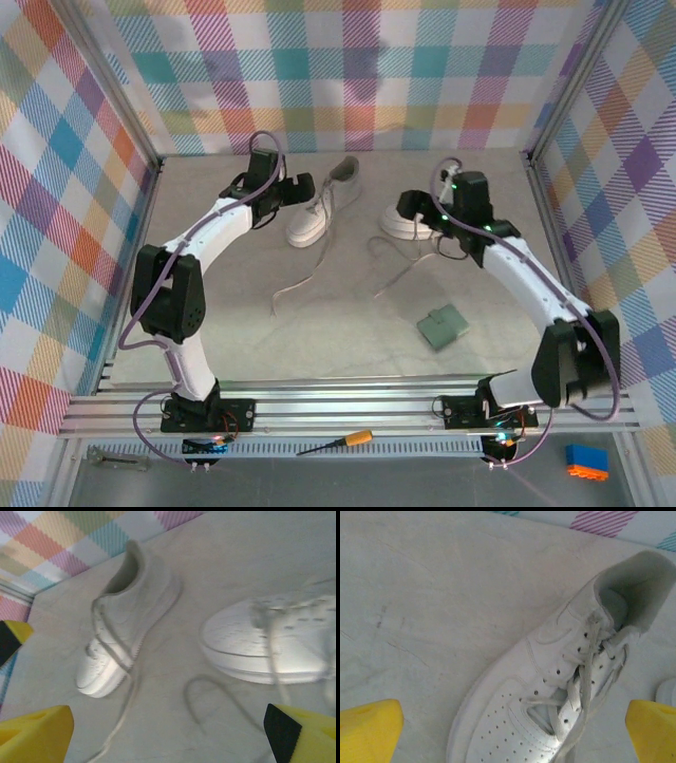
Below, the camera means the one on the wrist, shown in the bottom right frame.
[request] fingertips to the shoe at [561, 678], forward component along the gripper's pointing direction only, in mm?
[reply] 77 millimetres
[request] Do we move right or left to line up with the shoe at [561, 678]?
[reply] right
